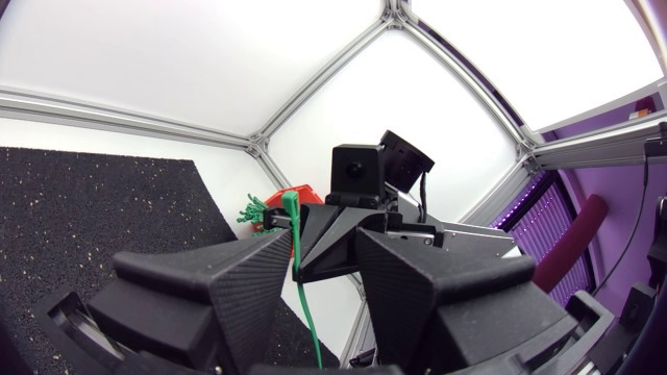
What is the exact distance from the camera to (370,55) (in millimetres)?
785

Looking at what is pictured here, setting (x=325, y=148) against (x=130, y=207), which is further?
(x=325, y=148)

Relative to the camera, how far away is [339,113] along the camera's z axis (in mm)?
816

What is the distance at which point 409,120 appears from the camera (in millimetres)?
741

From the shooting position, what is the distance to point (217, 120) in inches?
26.28

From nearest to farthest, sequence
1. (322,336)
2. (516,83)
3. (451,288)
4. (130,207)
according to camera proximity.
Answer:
(451,288)
(130,207)
(322,336)
(516,83)

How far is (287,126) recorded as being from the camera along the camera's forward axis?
34.48 inches

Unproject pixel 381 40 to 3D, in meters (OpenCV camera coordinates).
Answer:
(0.218, -0.487, 0.773)

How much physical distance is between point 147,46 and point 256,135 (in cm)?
56.1

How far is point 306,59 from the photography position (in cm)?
71.5

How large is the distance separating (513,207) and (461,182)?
201.6 centimetres

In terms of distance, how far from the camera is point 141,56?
0.32 meters

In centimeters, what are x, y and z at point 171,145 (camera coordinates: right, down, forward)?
(-38.4, -6.2, 50.6)

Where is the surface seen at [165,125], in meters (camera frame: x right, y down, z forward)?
(-0.386, -0.108, 0.476)

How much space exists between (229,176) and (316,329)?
0.47 meters

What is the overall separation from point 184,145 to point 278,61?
1.178ft

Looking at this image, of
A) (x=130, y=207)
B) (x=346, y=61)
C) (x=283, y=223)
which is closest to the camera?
(x=283, y=223)

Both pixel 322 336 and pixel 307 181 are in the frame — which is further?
pixel 307 181

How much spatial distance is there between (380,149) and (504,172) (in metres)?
0.70

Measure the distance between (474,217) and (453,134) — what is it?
28.0cm

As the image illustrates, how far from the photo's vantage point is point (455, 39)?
0.59 meters

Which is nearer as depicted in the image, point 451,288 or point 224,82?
point 451,288

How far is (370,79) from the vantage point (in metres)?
0.78
